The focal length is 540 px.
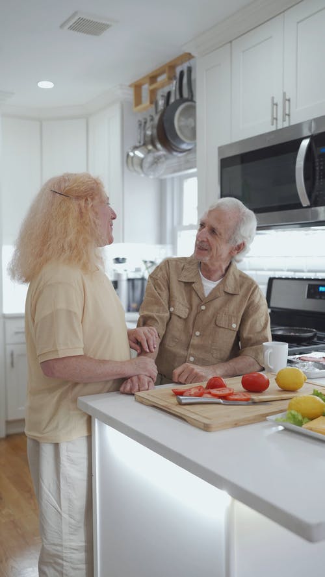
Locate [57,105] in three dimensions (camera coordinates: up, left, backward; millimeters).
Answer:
(1525, 874, -4527)

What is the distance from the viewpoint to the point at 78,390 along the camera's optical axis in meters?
1.56

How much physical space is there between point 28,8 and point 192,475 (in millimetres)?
2585

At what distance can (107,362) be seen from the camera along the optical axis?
1504 mm

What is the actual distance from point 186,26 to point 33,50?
39.0 inches

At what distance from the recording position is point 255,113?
279 cm

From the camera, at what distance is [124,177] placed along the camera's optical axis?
418 centimetres

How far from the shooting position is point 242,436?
1164 millimetres

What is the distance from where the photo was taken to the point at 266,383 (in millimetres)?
1437

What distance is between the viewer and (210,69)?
3.10 m

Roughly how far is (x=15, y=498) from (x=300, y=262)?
202 cm

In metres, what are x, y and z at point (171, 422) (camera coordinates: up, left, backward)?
(-0.31, -0.02, -1.27)

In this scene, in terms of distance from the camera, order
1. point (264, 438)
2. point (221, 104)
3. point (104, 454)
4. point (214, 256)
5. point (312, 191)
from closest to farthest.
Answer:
point (264, 438) → point (104, 454) → point (214, 256) → point (312, 191) → point (221, 104)

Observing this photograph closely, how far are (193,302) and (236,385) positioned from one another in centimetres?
50

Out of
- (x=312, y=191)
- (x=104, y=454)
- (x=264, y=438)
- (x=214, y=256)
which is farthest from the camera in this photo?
(x=312, y=191)

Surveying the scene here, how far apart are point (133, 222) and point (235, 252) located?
2315 millimetres

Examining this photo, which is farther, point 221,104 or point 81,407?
point 221,104

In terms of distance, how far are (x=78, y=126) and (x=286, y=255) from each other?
240 centimetres

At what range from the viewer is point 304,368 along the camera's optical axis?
1781 millimetres

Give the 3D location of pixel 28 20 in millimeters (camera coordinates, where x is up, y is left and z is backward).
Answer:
(1452, 723, -2943)

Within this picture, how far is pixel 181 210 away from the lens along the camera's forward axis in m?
4.31

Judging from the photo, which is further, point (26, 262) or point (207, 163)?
point (207, 163)

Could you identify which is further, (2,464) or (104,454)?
(2,464)
